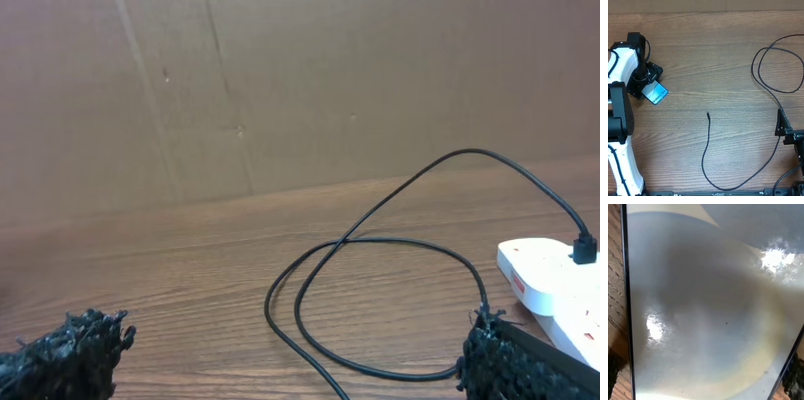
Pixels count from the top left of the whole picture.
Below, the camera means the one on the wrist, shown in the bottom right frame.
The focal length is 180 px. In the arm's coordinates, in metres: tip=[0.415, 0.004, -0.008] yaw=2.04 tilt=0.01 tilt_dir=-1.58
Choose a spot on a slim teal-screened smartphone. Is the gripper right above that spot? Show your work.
Slim teal-screened smartphone: at (713, 313)
Where the gripper would land: (701, 364)
Gap right in the picture ~ 0.006 m
Gap up in the picture ~ 0.032 m
Picture right, in the arm's axes = (cos(yaw), sin(yaw)) = (cos(2.04), sin(2.04)) = (-0.452, 0.892)
Picture up, in the arm's axes = (-sin(yaw), cos(yaw)) = (-0.892, -0.452)
Move = gap right * picture right + gap up * picture up = 0.006 * (-0.452, 0.892) + 0.032 * (-0.892, -0.452) = (-0.031, -0.009) m
Target = tip + move = (0.415, 0.004) + (-0.031, -0.009) = (0.384, -0.005) m
Length of the move = sqrt((-0.031)**2 + (-0.009)**2) = 0.032 m
Lined up (within 0.02 m)? 0.032 >= 0.02, so no
